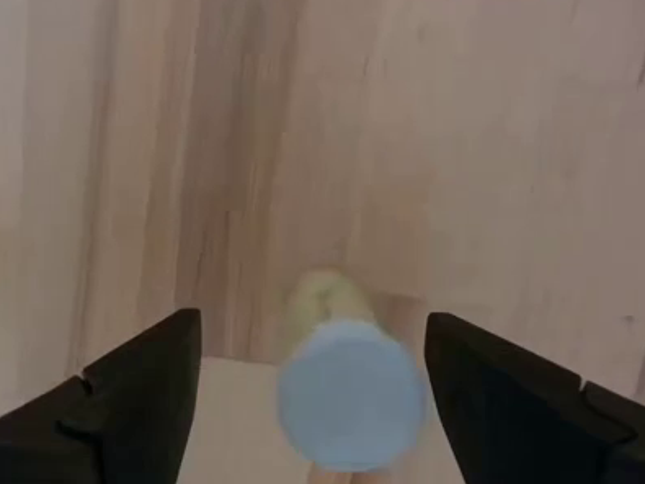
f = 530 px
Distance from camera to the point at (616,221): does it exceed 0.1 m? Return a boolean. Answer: true
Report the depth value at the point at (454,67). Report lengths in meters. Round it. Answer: 0.15 m
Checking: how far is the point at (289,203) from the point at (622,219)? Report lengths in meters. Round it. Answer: 0.09 m
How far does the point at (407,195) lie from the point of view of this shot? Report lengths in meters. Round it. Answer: 0.15 m
